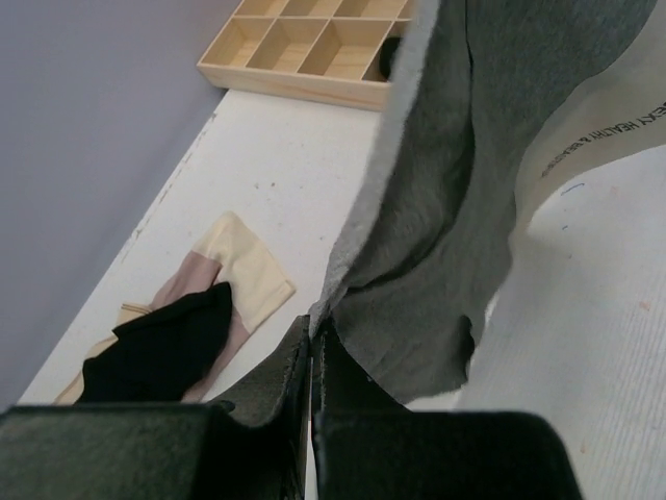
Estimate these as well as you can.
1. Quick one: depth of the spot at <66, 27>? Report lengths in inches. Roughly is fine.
21 in
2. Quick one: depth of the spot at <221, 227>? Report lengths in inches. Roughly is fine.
22 in
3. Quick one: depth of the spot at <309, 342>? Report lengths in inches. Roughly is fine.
4 in
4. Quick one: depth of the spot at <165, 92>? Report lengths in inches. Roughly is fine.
26 in
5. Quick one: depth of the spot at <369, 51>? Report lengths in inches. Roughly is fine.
24 in
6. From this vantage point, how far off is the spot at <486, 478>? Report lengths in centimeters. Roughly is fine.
3 cm
